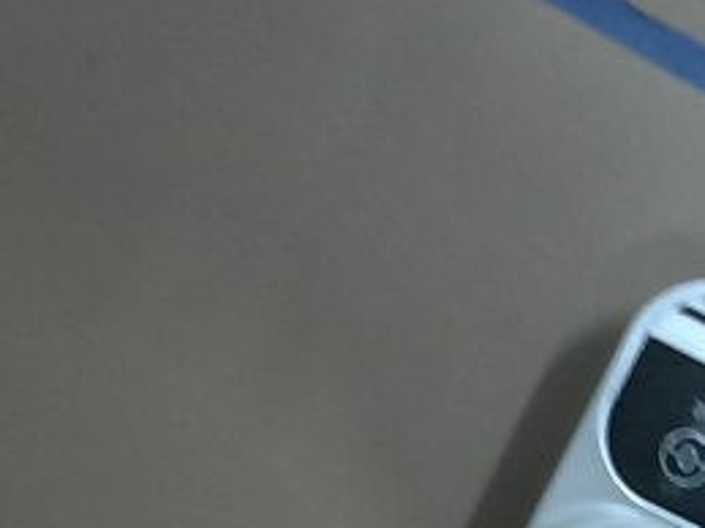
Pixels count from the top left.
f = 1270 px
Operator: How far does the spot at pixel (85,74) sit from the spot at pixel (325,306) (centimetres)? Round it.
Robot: I get 7 centimetres.
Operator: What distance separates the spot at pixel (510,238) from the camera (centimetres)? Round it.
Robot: About 29 centimetres from the camera.
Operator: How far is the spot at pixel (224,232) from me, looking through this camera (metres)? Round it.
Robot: Around 0.29 metres.
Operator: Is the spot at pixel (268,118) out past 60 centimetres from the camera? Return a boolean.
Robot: False
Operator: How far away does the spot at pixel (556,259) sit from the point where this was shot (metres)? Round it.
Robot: Around 0.29 metres.
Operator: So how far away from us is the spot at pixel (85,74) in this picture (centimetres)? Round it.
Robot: Depth: 29 centimetres.
